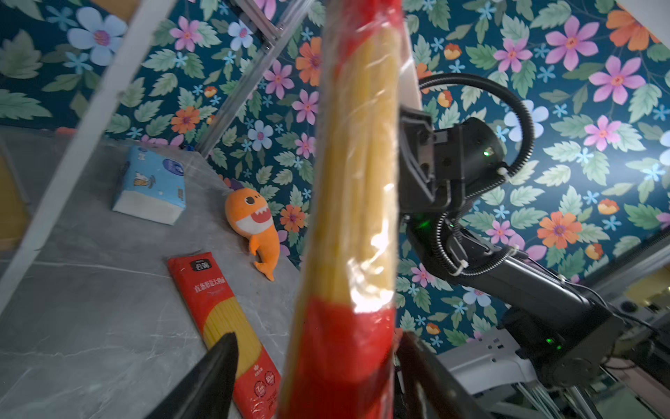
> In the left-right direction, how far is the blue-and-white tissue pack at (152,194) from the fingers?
295 mm left.
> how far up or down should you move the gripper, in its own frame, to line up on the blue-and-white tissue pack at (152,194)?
71 mm down.
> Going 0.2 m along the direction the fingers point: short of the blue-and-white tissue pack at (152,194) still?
Yes.
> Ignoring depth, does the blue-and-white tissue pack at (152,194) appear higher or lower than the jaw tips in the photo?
Higher.
